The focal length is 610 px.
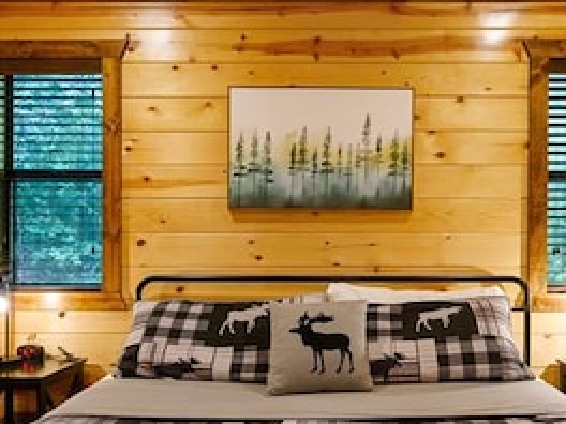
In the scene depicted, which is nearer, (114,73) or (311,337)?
(311,337)

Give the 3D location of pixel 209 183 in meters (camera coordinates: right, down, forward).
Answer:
(-0.34, -0.13, 2.92)

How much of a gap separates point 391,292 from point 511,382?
25.3 inches

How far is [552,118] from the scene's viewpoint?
2858 millimetres

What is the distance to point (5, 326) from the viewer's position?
9.58ft

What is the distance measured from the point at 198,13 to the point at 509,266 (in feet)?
6.17

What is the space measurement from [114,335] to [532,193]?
2.08 metres

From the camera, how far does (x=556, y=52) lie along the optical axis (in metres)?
2.83

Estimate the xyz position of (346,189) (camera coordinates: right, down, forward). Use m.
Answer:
(0.31, -0.10, 2.85)

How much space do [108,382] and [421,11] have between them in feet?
6.98

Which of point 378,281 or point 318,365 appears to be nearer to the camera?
point 318,365

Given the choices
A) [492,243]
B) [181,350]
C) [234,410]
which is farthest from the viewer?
[492,243]

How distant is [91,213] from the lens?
9.77 feet

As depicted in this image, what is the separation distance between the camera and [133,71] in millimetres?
2978

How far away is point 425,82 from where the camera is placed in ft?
9.42

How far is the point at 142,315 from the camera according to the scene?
2.46m

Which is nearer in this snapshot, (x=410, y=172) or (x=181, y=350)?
(x=181, y=350)

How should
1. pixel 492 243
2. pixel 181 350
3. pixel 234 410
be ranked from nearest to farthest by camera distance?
1. pixel 234 410
2. pixel 181 350
3. pixel 492 243

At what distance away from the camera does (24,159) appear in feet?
9.97

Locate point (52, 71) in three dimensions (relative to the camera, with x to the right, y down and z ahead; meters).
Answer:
(-1.07, -0.65, 3.02)

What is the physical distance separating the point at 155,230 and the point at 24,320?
0.74 meters

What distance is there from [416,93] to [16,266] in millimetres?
2077

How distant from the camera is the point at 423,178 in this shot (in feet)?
9.33
